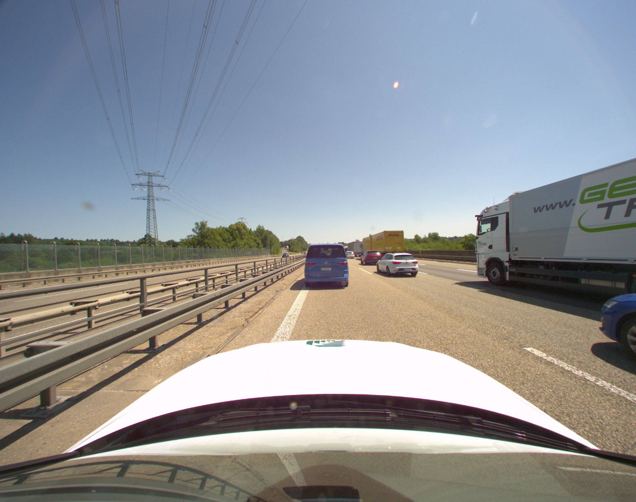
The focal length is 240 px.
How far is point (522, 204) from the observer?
8.91 meters

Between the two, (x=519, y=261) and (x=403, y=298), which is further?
(x=519, y=261)

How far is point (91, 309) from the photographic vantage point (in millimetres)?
5241

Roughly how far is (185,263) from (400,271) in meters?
39.2

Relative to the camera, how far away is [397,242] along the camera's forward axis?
30.3 metres

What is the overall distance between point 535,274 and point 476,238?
3.07 meters

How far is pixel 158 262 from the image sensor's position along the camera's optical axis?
34.8 m

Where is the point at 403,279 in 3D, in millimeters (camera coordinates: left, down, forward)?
(-4369, 1573, 12803)

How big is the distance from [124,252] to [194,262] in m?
14.7

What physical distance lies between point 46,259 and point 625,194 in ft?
114

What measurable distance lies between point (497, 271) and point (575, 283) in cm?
245

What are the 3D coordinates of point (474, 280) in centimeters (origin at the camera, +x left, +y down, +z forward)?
(-765, 153, 1194)

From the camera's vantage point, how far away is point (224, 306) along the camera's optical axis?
631cm

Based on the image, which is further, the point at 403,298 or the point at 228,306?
the point at 403,298

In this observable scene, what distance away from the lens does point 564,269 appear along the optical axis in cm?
814

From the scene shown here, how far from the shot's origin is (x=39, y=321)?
4298mm

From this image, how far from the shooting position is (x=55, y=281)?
831 inches

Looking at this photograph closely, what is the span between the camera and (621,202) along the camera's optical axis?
19.4 ft

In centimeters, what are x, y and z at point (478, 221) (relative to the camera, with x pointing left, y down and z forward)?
(-747, -132, 1138)

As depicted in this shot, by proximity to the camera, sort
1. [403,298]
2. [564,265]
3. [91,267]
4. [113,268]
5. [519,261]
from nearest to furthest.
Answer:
[403,298] → [564,265] → [519,261] → [91,267] → [113,268]

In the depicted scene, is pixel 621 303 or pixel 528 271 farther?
pixel 528 271

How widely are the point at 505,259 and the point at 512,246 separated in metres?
0.65

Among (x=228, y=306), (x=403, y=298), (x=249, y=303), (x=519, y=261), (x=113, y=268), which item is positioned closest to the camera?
(x=228, y=306)
